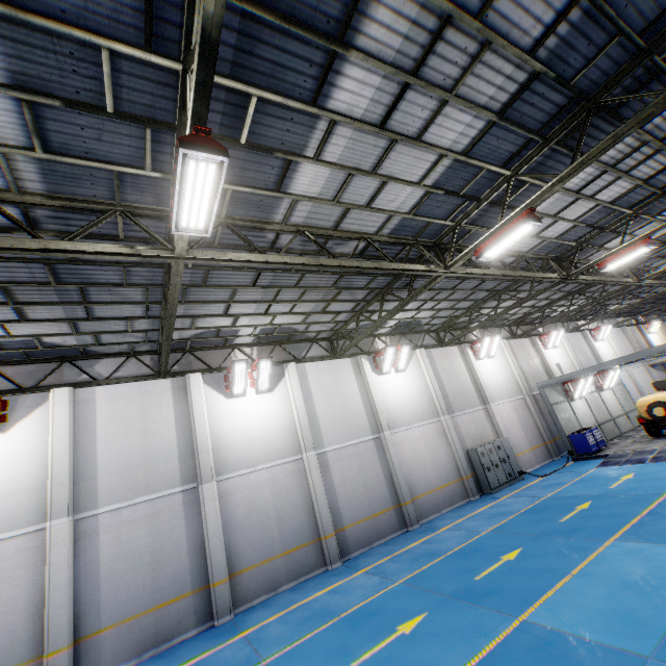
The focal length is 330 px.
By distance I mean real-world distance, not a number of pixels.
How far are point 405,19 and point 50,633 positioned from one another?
15.2 meters

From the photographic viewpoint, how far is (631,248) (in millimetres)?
12312

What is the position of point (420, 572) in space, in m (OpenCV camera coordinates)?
(2.57, 7.02, 9.74)

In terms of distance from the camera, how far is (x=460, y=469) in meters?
16.8

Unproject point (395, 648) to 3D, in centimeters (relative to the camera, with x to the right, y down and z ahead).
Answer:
(124, 624, 658)

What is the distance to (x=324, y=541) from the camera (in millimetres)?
12430

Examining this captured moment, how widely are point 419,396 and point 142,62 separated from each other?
1666cm

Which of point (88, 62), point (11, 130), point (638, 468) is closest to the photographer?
point (88, 62)

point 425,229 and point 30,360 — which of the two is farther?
point 30,360

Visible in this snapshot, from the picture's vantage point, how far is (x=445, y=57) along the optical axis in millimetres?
5398

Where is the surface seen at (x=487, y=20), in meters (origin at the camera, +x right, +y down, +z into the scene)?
(2.34, -4.74, 5.04)

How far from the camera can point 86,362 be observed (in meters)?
11.6

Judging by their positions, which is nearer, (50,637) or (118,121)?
(118,121)

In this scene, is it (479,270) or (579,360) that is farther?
(579,360)

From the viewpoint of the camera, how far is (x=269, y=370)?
13625 mm

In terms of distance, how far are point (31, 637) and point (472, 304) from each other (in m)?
20.0

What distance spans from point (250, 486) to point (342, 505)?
3.90 m

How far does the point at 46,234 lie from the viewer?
6465 mm

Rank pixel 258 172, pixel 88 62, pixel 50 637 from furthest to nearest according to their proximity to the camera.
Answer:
pixel 50 637 → pixel 258 172 → pixel 88 62

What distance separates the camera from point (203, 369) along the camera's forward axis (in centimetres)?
1323

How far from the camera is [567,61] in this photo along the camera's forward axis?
6.04 m

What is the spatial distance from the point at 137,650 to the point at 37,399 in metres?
7.91

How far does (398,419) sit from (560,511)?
7.05 meters
